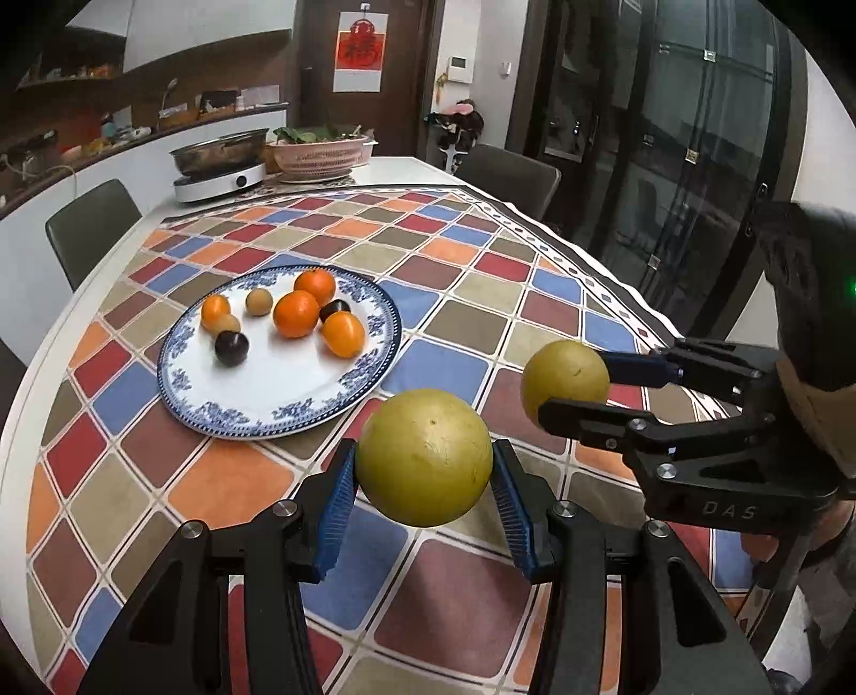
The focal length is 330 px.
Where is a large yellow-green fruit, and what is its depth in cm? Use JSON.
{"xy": [425, 457], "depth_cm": 9.2}
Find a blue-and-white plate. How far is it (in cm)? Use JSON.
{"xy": [279, 419], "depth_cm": 19.5}
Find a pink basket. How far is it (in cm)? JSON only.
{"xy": [321, 154], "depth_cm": 59.5}
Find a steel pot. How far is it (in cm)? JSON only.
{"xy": [219, 161], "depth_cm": 52.4}
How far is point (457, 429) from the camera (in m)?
0.098
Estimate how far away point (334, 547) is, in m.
0.076
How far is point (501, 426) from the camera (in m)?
0.224
